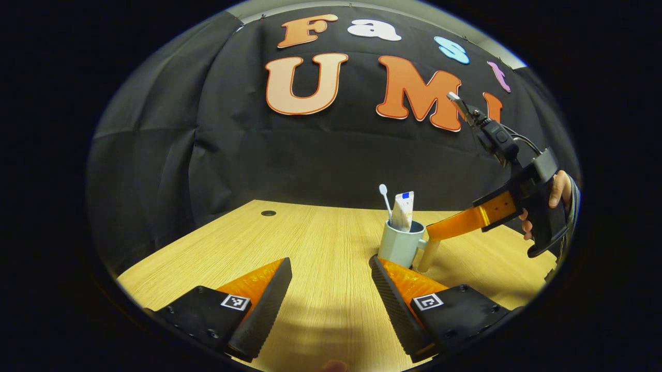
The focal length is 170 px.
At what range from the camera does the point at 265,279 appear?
0.100 meters

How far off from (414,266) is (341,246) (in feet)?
0.601

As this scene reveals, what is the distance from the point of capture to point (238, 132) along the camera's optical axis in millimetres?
546

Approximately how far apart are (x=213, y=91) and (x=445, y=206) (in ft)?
3.979

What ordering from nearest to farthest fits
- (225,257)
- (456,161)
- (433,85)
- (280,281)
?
1. (280,281)
2. (225,257)
3. (433,85)
4. (456,161)

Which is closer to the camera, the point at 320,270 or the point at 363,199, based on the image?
the point at 320,270

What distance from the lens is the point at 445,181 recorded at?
59.8 centimetres

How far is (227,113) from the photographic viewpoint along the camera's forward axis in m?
0.507

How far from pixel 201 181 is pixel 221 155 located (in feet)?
0.487

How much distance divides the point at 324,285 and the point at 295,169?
473 millimetres

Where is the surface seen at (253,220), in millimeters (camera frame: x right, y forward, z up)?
(-248, 486, -107)

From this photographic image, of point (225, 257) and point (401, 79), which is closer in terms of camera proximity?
point (225, 257)

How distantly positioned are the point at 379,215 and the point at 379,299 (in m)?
0.419

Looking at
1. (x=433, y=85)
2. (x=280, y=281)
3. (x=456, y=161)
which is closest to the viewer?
(x=280, y=281)

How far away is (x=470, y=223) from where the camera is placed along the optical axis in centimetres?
17.1

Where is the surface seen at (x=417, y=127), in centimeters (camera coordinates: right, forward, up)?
(33.1, 52.6, 27.6)

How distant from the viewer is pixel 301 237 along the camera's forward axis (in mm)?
415

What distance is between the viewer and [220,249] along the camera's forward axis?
11.89 inches

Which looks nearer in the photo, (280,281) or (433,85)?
(280,281)

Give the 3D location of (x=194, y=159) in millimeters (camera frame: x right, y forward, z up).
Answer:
(-545, 488, 145)

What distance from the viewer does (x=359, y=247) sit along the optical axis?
38.3 cm

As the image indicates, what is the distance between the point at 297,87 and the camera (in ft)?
1.606

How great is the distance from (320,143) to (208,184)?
1.606 feet
